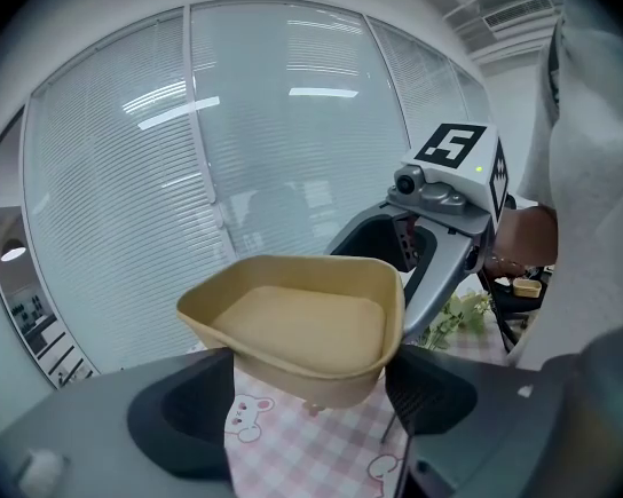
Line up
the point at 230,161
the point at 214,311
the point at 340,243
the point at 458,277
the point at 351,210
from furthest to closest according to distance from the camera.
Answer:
the point at 351,210 → the point at 230,161 → the point at 340,243 → the point at 214,311 → the point at 458,277

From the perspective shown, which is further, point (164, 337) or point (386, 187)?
point (386, 187)

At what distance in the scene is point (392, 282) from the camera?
0.374 feet

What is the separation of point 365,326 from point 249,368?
0.270ft

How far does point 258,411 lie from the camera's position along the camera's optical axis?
0.196 m

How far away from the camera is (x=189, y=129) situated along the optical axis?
1.745 ft

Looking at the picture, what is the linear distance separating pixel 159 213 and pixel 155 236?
9.3 cm

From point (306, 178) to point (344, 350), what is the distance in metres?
0.736

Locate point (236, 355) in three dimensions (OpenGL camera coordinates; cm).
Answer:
(-3.7, -5.1, -7.0)

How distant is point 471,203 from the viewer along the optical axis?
0.105 meters

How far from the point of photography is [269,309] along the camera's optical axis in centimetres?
12.4

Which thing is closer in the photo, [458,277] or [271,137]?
[458,277]

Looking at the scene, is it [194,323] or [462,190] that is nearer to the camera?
[194,323]

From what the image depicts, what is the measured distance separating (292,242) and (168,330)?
28.52 inches

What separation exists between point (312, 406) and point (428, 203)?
0.296m

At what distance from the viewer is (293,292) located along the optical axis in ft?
0.445

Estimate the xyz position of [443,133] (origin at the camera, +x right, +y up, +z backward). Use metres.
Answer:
(0.117, 0.107, -0.118)

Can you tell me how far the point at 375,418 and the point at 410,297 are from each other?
20.8 cm

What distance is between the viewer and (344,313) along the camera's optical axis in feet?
0.427

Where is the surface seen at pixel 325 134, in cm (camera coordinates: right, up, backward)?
(6.3, 52.8, -72.3)

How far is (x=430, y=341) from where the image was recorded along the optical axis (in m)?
0.250

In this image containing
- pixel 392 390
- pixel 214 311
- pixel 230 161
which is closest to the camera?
pixel 392 390

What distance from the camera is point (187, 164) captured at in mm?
558
